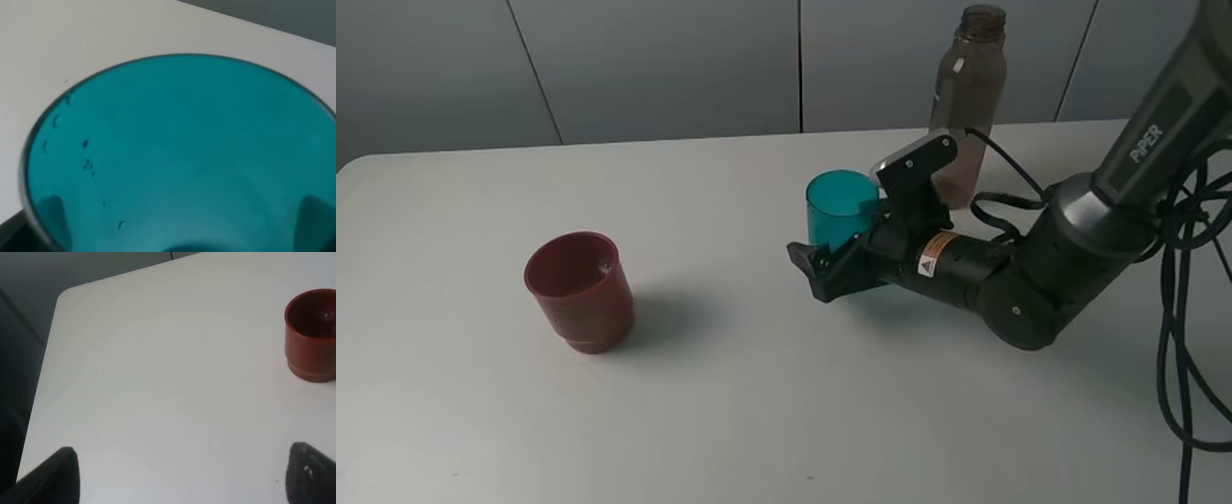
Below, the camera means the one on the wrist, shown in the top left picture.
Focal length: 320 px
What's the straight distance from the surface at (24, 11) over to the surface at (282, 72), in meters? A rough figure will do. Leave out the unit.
0.23
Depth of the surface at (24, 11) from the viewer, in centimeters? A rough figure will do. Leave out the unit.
30
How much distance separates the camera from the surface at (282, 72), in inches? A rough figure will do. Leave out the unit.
9
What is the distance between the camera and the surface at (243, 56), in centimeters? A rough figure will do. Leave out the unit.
25
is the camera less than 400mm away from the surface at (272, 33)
yes
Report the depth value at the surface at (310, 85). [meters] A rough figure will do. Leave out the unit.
0.22
